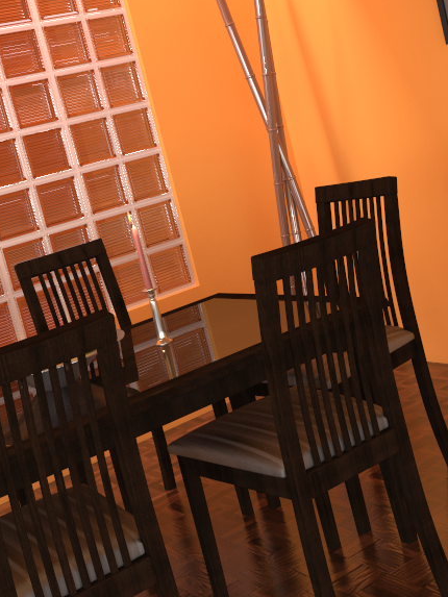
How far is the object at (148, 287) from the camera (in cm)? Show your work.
Edges: (131, 214), (163, 345)
Actual span ≈ 31.6 cm
Span in pixels = √((163 - 131)² + (345 - 214)²) = 135 px
Focal length ≈ 920 px
Depth = focal length × actual span / span in pixels = 920 × 31.6 / 135 = 215.3 cm
